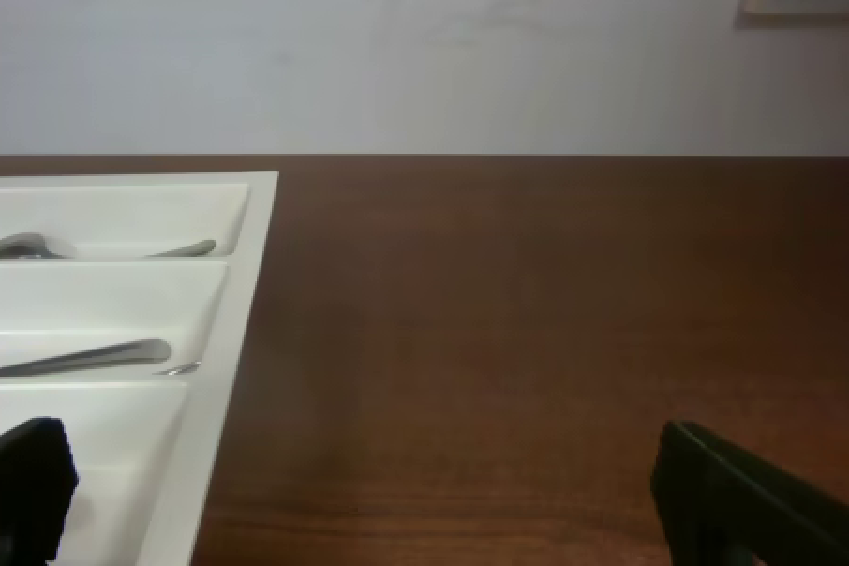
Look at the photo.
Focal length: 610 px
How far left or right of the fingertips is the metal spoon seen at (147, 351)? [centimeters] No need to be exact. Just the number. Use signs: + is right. -13
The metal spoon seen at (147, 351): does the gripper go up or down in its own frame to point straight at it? down
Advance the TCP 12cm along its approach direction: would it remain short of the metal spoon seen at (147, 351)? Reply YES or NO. YES.
